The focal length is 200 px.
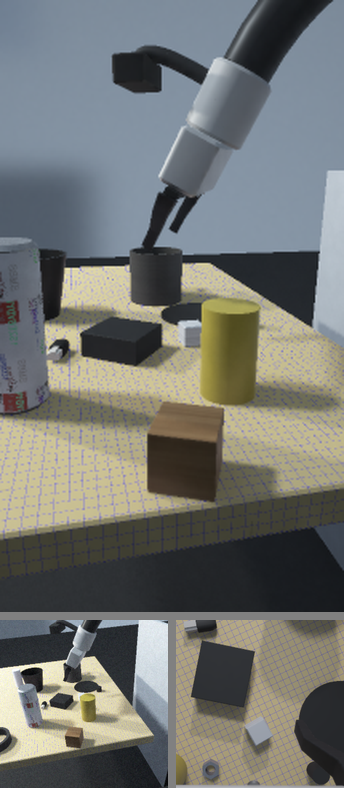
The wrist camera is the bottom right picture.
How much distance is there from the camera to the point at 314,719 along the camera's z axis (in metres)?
0.268

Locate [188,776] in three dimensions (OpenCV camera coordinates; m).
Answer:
(-0.091, 0.091, 0.253)

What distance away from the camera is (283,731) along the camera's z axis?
0.267 m

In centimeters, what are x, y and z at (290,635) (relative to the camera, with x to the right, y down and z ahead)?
(3.8, -8.7, 26.1)

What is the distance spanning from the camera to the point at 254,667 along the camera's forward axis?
257 millimetres

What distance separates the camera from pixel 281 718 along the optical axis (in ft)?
0.873

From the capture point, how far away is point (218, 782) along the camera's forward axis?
0.259 meters

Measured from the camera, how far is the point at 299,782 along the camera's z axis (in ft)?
0.901

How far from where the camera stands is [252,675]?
257 mm

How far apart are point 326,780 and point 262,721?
105 mm

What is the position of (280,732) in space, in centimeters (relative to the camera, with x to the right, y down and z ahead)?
(2.5, 3.6, 26.7)

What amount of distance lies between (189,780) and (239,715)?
103mm

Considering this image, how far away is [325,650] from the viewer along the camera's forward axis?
10.59 inches

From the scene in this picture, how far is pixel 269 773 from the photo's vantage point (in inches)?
10.56
